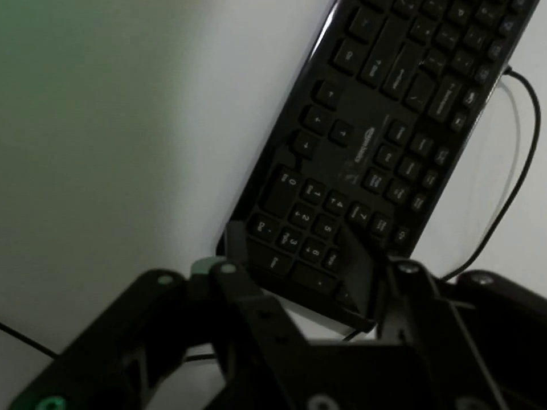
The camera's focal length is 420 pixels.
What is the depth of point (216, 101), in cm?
28.7
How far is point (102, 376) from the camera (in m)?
0.084
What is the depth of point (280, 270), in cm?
29.7
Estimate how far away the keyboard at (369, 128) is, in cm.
31.4
